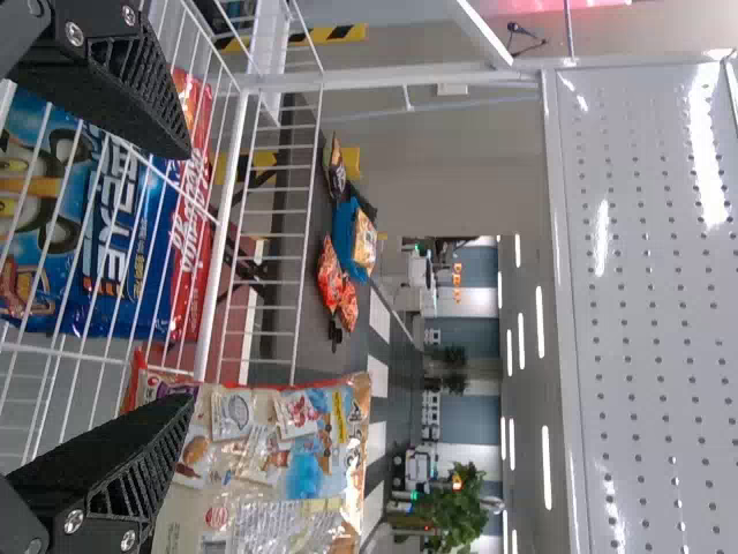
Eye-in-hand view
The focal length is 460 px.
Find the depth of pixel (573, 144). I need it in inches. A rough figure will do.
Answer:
18 inches
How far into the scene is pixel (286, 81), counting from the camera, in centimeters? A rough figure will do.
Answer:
53 centimeters
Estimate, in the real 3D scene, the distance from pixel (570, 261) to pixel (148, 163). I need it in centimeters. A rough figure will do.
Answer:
40 centimeters
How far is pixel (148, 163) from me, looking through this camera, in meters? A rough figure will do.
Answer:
0.41 meters
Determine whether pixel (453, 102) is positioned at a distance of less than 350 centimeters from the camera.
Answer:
yes
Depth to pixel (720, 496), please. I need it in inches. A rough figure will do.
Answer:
13 inches
